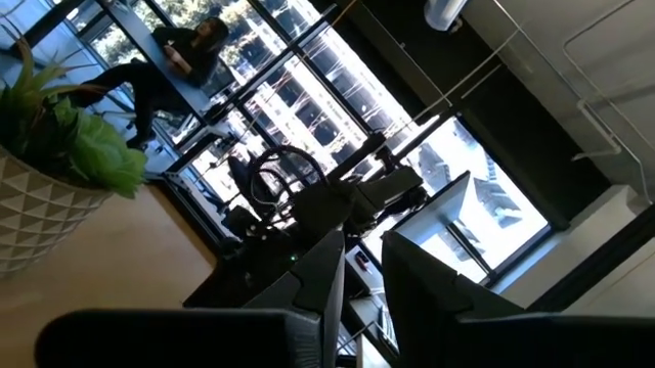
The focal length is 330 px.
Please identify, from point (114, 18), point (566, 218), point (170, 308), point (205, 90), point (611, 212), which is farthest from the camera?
point (566, 218)

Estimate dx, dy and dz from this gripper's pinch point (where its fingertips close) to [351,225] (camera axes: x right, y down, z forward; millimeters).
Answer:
(17, 30, 322)

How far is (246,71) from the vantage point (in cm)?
340.2

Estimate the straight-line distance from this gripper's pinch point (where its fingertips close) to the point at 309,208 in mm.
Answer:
267

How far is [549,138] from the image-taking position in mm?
3226

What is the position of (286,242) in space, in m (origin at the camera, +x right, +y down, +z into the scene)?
(-0.052, 0.064, 0.385)

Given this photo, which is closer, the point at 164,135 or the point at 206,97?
the point at 206,97

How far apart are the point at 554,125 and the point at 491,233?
4.016 feet

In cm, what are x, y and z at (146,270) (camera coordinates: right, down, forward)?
(-27.4, 12.4, 49.1)

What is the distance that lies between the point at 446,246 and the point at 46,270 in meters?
3.456

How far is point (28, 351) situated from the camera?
28.9 centimetres

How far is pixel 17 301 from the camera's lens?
310mm

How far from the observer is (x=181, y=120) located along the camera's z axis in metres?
2.752

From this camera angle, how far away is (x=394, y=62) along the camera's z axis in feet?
10.870

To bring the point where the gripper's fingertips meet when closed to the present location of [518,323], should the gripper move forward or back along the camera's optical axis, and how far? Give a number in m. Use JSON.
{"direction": "back", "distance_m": 0.070}

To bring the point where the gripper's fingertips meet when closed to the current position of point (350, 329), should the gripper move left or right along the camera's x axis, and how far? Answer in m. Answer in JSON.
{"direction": "right", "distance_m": 0.052}

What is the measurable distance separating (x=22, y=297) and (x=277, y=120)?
10.794ft

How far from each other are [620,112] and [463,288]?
11.415 feet

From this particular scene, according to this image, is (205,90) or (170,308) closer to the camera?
(170,308)

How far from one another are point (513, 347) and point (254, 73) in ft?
11.980

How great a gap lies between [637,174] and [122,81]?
4370mm

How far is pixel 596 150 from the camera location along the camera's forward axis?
3.063m

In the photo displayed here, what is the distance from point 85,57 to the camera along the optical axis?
3.180 m

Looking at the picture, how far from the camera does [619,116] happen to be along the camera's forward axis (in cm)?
264.2

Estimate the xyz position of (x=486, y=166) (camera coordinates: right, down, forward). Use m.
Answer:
(1.589, -0.217, 3.363)

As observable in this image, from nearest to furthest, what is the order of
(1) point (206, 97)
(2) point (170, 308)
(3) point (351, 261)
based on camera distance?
(2) point (170, 308) < (3) point (351, 261) < (1) point (206, 97)

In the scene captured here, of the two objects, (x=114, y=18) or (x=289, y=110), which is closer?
(x=114, y=18)
